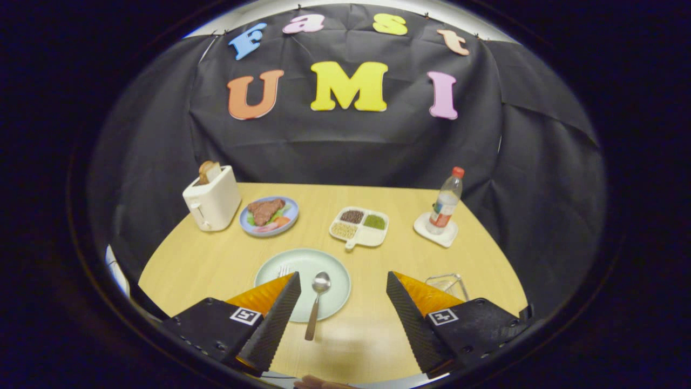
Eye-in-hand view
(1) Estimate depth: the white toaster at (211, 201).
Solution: around 371 millimeters
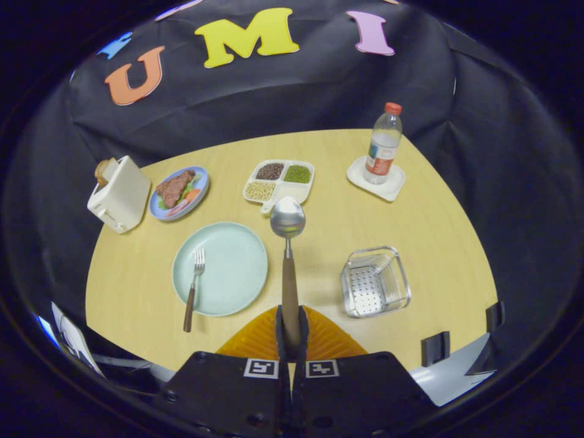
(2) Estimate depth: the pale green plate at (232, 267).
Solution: around 355 millimeters
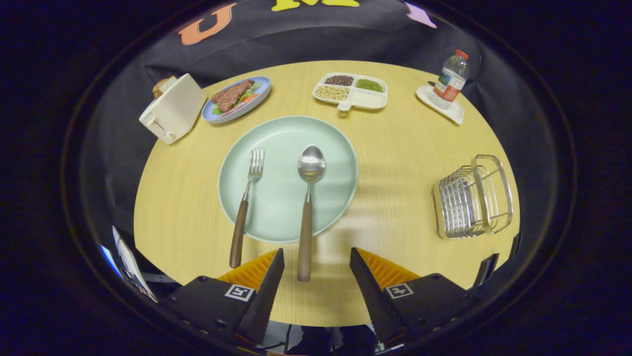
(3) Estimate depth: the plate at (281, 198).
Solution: around 219 millimeters
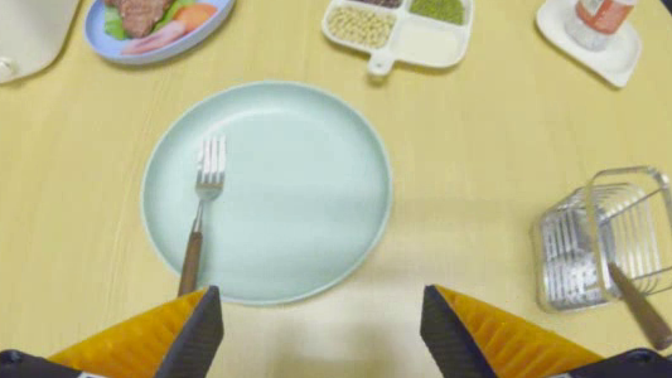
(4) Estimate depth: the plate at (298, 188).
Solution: around 338 millimeters
